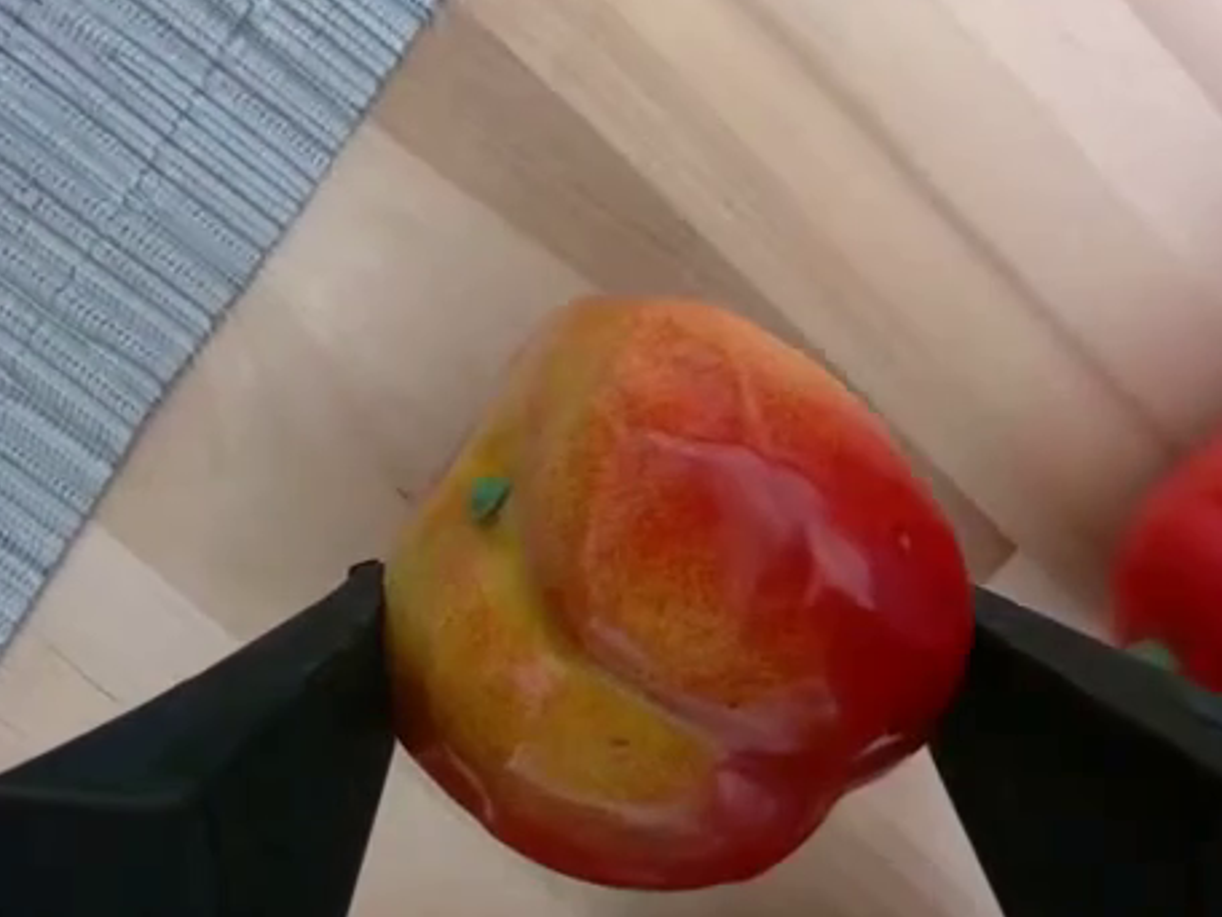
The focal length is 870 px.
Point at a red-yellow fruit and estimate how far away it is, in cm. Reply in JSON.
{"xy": [671, 593], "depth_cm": 7.9}
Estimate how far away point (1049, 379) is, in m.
0.13
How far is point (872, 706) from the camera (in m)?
0.08
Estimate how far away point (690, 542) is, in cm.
7.9
